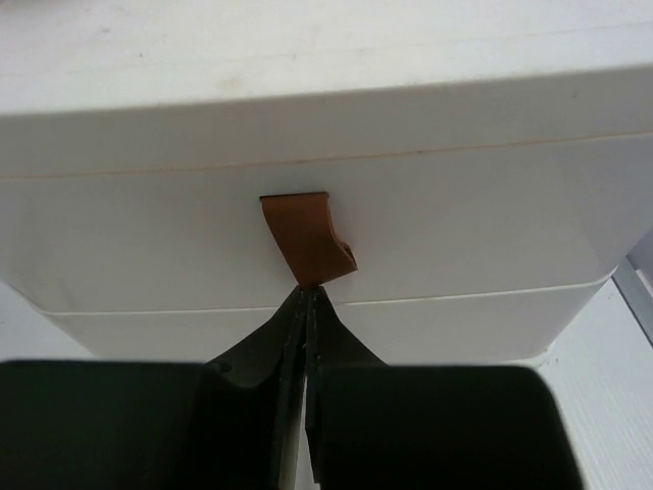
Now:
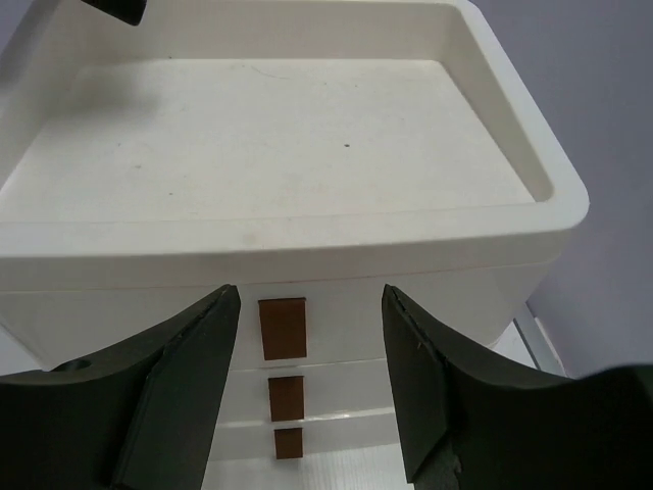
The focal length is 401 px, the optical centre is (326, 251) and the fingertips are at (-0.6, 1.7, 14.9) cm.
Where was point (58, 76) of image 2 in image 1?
out of view
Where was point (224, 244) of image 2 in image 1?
[193, 92]
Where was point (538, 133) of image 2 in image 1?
out of view
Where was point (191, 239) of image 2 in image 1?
[146, 88]
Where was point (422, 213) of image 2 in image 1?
[508, 42]
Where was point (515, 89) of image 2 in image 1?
out of view
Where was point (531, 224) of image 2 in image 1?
out of view
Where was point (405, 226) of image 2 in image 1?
[479, 59]
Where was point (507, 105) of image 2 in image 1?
out of view
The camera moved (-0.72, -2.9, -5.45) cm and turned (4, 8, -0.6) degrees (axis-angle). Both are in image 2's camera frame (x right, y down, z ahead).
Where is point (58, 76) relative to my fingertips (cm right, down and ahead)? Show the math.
In image 1: out of view, so can't triangulate
Depth by eye ≈ 22.2 cm
Right of the camera ≈ -15.1 cm
Down from the camera ≈ -9.8 cm
From the fingertips = (right, down, depth) − fingertips = (-15.1, -9.8, 22.2) − (-0.6, 1.7, 14.9) = (-14.5, -11.5, 7.3) cm
Between the fingers? no
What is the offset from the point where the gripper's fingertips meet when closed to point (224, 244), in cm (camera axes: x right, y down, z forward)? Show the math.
In image 1: (193, 92)
Lens distortion: small
Without the rotation = (193, 92) rotated by (-4, -8, 0.6) degrees = (133, 114)
Parallax in y = 114 − 244 = -130 px
Pixels from centre = 114 − 251 = -137 px
Depth = (focal length × move down − pixels from centre × move ahead) / parallax = (401 × (-2.9) − (-137) × (-5.45)) / (-130) = (-1162.9 − 746.65) / (-130) = -1909.55 / (-130) = 14.7 cm
Right of the camera = (x − centre x) × depth / focal length = (224 − 326) × 14.7 / 401 = -3.7 cm
Down from the camera = (y − centre y) × depth / focal length = (244 − 251) × 14.7 / 401 = -0.3 cm
From the fingertips = (right, down, depth) − fingertips = (-3.7, -0.3, 14.7) − (-0.6, 1.7, 14.9) = (-3.1, -2.0, -0.2) cm
Between the fingers? maybe
